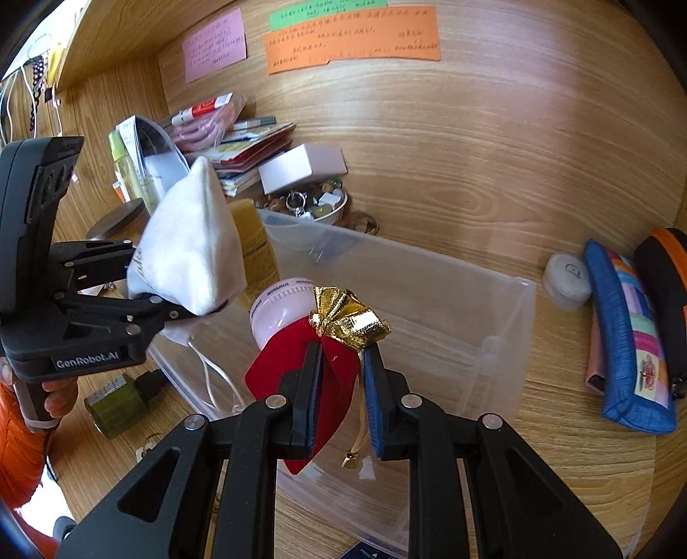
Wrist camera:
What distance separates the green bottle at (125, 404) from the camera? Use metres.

0.144

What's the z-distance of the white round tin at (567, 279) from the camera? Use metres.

0.200

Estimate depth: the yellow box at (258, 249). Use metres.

0.213

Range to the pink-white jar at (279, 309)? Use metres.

0.143

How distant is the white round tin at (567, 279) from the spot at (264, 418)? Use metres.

0.293

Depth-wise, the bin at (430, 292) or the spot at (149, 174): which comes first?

bin at (430, 292)

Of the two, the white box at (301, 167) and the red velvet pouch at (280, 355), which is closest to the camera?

red velvet pouch

